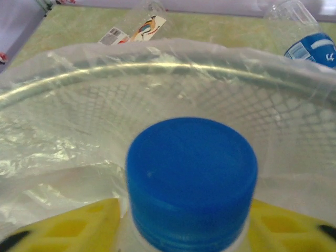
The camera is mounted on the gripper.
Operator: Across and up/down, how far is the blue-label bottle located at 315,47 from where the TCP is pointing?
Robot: right 21.1 cm; up 5.3 cm
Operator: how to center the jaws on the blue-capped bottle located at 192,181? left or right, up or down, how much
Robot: right 0.4 cm; up 3.5 cm
